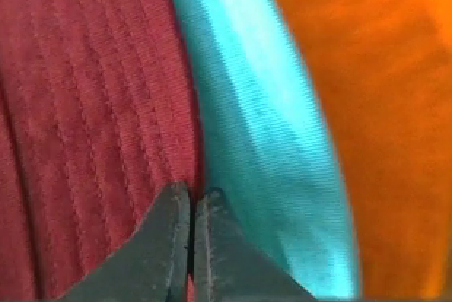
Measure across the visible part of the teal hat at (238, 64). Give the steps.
Real size ≈ 2.6 cm
Endpoints: (194, 77), (297, 49)
Size in the image = √((297 − 194)² + (77 − 49)²) = 107 px
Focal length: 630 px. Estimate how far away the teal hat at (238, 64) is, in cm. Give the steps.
Distance from the camera = focal length × real size / size in the image = 630 × 2.6 / 107 = 15.3 cm
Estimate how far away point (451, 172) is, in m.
0.16
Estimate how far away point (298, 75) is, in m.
0.14
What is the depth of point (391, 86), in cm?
16.1
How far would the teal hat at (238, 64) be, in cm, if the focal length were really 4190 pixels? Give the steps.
Distance from the camera = focal length × real size / size in the image = 4190 × 2.6 / 107 = 101.8 cm
